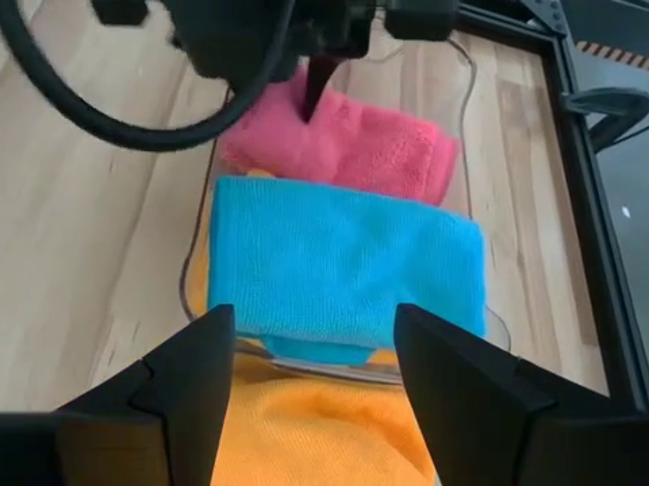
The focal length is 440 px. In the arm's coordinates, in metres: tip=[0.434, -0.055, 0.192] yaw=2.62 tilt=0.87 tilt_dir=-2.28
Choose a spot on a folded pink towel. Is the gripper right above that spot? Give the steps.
Folded pink towel: pixel (354, 135)
Where the gripper would land: (239, 408)
Offset right in the image ≈ 0.078 m
Offset up in the image ≈ 0.200 m
Image right, in the arm's axes = (cos(yaw), sin(yaw)) = (cos(2.62), sin(2.62)) = (-0.867, 0.498)
Image up, in the arm's axes = (-sin(yaw), cos(yaw)) = (-0.498, -0.867)
Move = offset right · image right + offset up · image up = 0.078 · (-0.867, 0.498) + 0.200 · (-0.498, -0.867) = (-0.167, -0.135) m
Target = tip + move = (0.434, -0.055) + (-0.167, -0.135) = (0.267, -0.190) m
Distance to move = √((-0.167)² + (-0.135)²) = 0.215 m
Lined up (within 0.02 m)? 0.215 ≥ 0.02, so no
